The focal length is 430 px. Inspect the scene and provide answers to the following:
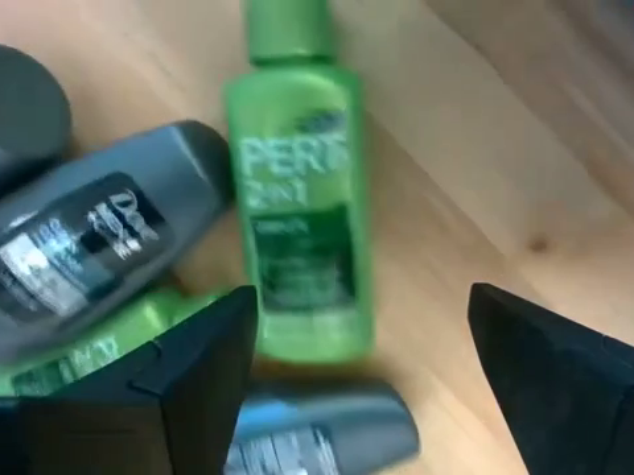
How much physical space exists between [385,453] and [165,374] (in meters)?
0.093

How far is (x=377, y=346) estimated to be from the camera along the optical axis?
142mm

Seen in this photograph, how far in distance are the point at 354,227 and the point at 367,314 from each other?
2.6 cm

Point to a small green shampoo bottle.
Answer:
(296, 210)

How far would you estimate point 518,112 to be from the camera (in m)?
0.114

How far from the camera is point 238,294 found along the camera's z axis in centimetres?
9.9

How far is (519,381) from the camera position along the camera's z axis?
8.3 centimetres

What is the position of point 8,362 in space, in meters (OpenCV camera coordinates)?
(-0.099, 0.040, 0.140)

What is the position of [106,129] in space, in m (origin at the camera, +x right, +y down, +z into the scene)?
(-0.069, -0.035, 0.142)

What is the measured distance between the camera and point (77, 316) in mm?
130

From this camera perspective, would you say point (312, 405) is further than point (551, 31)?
Yes

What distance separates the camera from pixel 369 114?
0.403 ft

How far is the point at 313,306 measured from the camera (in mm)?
117

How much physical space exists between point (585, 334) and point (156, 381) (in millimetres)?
71

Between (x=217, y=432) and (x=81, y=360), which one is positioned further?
(x=81, y=360)

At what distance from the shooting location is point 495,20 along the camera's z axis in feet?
0.358

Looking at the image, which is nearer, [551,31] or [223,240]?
[551,31]

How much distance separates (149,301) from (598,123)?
139 mm
